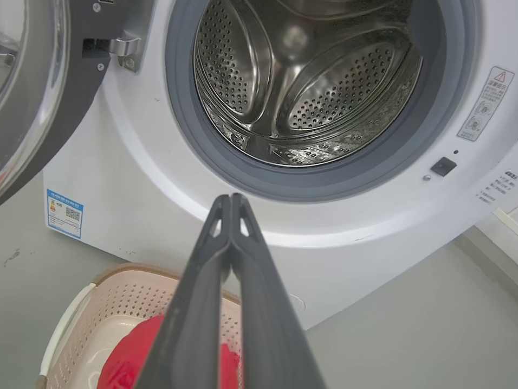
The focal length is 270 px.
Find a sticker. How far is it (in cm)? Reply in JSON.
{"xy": [501, 76], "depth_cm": 26.7}
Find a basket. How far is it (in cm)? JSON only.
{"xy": [125, 297], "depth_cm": 46.5}
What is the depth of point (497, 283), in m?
1.23
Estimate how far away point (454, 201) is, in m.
0.34
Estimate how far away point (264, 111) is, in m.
0.73
